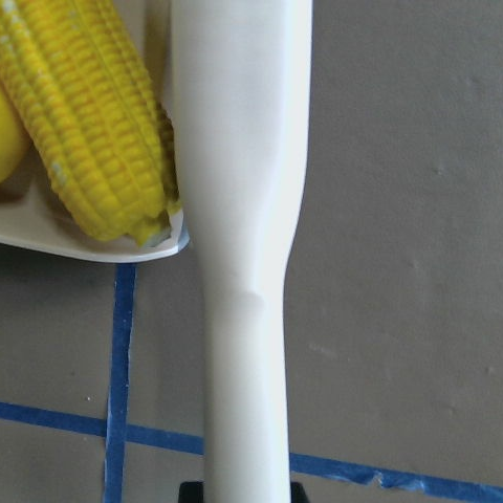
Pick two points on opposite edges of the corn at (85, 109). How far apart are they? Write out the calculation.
True size ≈ 4.6 cm
Edge pixels: (31, 135), (150, 79)
Apparent size = sqrt((150 - 31)^2 + (135 - 79)^2) = 132 px
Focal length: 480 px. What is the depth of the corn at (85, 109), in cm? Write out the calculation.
Distance = focal length * true size / apparent size = 480 * 4.6 / 132 = 16.7 cm
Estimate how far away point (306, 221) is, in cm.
21.5
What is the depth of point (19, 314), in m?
0.247
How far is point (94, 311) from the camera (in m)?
0.240
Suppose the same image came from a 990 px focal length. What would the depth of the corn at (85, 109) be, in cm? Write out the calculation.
Distance = focal length * true size / apparent size = 990 * 4.6 / 132 = 34.5 cm
